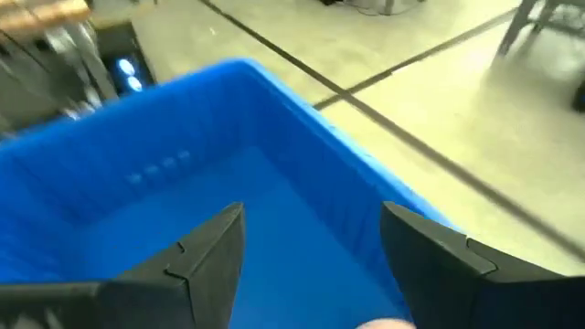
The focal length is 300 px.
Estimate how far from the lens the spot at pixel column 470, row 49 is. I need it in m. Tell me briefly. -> About 2.55 metres.
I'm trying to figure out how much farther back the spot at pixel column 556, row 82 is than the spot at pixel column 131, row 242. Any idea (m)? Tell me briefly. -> Looks like 1.65 metres.
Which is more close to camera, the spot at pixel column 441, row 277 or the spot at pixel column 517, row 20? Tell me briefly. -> The spot at pixel column 441, row 277 is the nearer one.
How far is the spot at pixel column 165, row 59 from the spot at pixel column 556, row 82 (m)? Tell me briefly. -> 3.09 metres
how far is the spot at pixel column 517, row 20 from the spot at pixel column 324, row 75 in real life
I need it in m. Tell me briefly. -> Approximately 1.59 metres.
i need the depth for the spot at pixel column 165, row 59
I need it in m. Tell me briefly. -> Its depth is about 2.60 metres.
